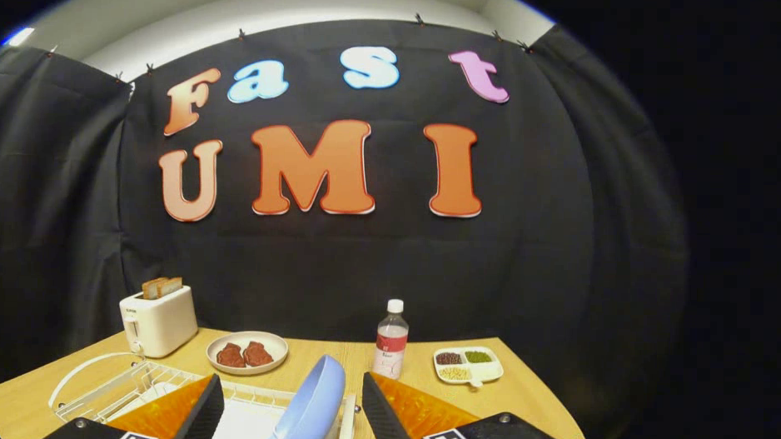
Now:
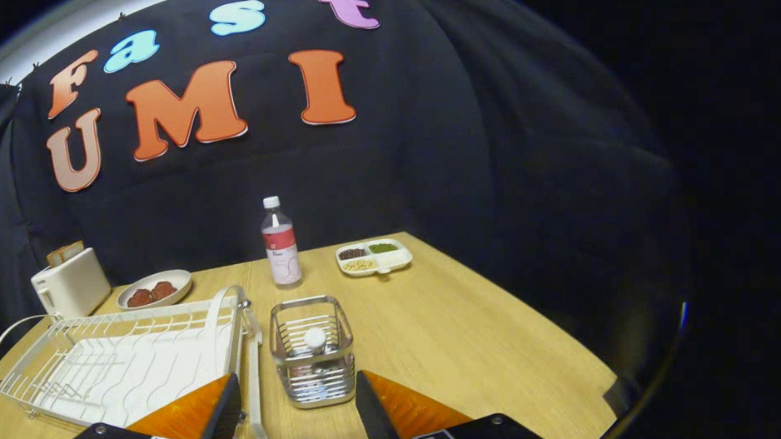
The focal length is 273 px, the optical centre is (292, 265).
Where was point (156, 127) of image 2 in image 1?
[281, 181]
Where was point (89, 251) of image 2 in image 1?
[186, 290]
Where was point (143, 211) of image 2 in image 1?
[250, 264]
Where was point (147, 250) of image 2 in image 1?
[244, 303]
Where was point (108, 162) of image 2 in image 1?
[223, 202]
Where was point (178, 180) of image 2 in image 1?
[293, 242]
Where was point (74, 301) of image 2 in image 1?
[161, 339]
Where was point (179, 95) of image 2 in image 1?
[309, 151]
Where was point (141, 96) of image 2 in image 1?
[269, 141]
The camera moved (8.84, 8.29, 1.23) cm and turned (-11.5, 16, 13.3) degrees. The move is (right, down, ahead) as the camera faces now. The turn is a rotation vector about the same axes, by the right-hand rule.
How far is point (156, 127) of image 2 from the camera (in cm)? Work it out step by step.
Match in image 1: (281, 181)
Lens distortion: too large to triangulate
Estimated depth: about 62.1 cm
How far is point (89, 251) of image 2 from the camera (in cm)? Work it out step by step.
Match in image 1: (186, 290)
Lens distortion: too large to triangulate
Estimated depth: about 58.8 cm
